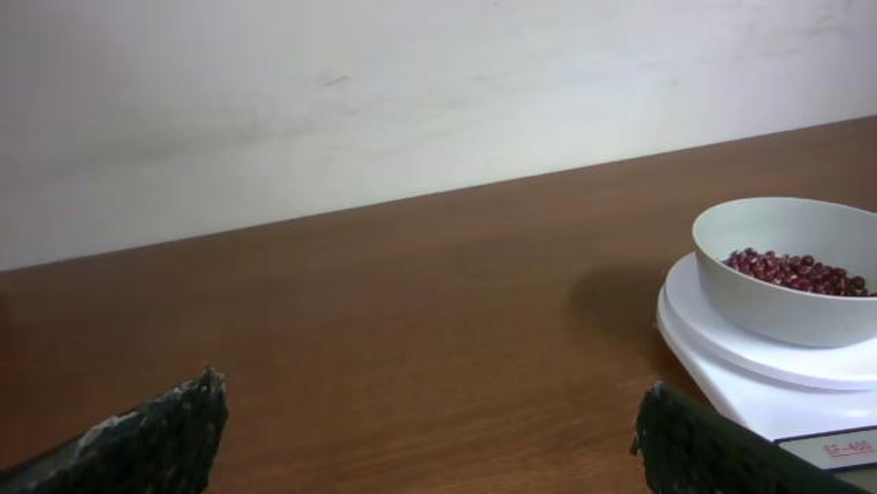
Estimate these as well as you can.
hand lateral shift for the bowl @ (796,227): Right by 25.5 centimetres.
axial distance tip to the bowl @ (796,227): 21.9 centimetres.
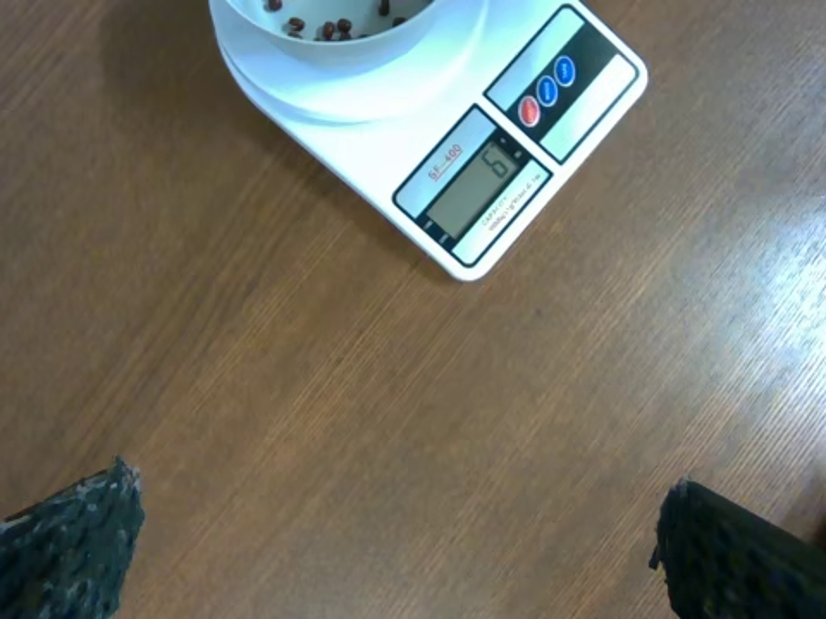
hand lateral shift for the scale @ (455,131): Right by 2.4 centimetres.
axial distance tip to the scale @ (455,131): 22.8 centimetres.
